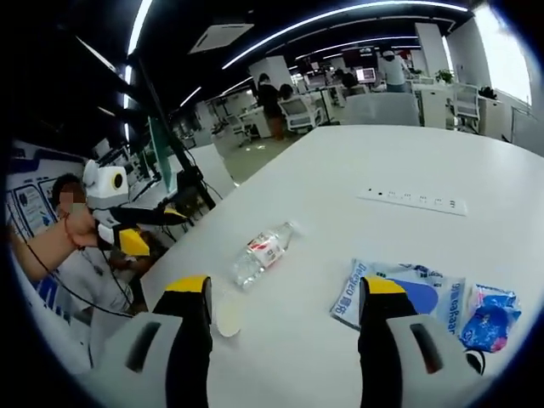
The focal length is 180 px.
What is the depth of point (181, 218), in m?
0.28
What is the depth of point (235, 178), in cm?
273.5
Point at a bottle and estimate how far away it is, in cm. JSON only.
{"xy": [269, 246], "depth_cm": 32.3}
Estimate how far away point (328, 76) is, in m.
2.72
